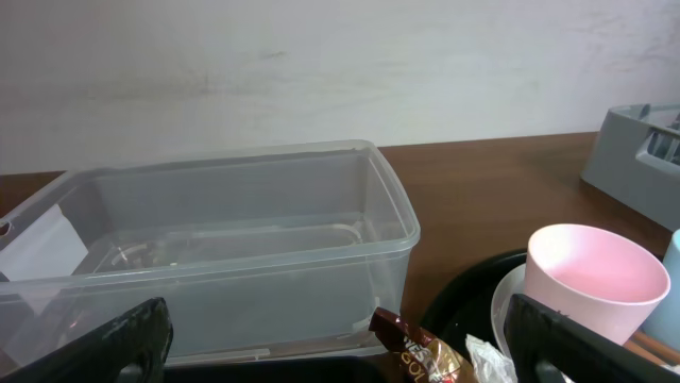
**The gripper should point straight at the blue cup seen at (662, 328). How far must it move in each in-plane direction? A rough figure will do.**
252 millimeters right, 140 millimeters down.

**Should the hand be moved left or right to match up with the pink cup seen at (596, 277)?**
Right.

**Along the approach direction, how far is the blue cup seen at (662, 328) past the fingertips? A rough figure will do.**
123 millimeters.

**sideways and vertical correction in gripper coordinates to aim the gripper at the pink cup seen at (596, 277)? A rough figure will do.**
219 millimeters right, 121 millimeters down.

